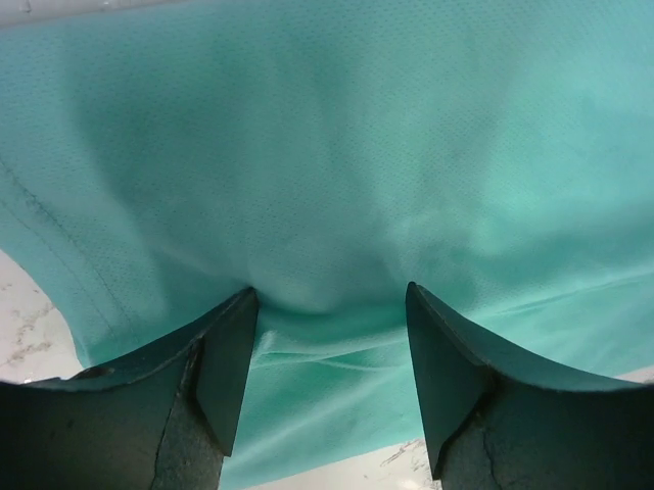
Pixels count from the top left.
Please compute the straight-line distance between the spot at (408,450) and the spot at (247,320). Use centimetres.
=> My estimate is 17 centimetres.
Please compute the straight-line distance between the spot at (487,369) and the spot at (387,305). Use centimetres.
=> My estimate is 9 centimetres.
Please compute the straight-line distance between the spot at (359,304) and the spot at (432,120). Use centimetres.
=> My estimate is 8 centimetres.
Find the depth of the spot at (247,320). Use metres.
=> The camera is 0.14 metres from the spot at (247,320).
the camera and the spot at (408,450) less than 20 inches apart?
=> Yep
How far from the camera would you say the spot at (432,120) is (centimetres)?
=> Looks like 13 centimetres.
